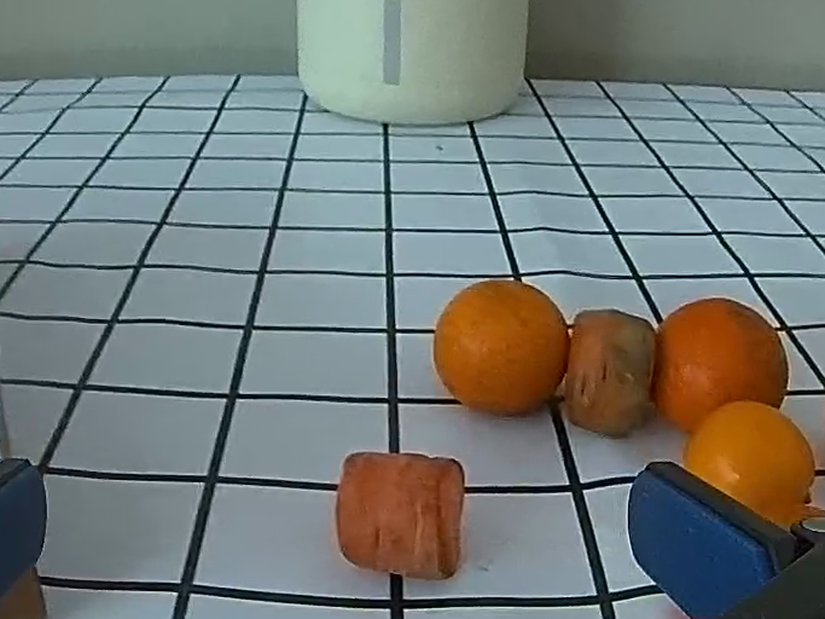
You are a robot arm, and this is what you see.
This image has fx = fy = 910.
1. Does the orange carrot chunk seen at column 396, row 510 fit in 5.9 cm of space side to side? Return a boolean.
True
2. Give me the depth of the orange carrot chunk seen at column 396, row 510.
Around 18.8 cm
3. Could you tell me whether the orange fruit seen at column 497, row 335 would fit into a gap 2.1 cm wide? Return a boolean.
False
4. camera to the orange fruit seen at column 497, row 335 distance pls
Around 24.1 cm
